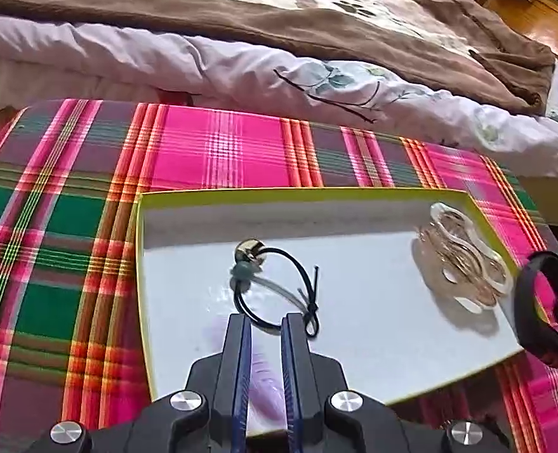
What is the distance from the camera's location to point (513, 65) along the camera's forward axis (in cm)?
103.9

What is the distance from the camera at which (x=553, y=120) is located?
34.32 inches

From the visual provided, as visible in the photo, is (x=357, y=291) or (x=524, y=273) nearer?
(x=524, y=273)

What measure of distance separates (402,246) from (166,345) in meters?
0.197

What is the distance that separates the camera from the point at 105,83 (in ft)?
1.866

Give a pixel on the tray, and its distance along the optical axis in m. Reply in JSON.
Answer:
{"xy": [171, 287], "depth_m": 0.230}

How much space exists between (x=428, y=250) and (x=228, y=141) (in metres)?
0.197

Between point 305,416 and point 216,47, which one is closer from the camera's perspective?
point 305,416

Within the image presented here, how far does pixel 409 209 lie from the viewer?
317 millimetres

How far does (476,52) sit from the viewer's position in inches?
43.12

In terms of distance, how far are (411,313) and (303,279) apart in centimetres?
8.5

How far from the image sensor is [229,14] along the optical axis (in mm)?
702

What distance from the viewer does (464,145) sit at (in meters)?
0.705

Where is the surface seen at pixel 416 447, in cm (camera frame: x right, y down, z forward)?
(2.9, 4.6, 6.8)

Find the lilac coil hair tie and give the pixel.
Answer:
(264,391)

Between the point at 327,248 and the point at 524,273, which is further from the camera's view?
the point at 327,248

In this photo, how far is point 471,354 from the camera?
24.8cm

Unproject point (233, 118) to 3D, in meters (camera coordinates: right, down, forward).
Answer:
(-0.044, -0.106, 0.370)

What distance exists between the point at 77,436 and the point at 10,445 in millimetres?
139
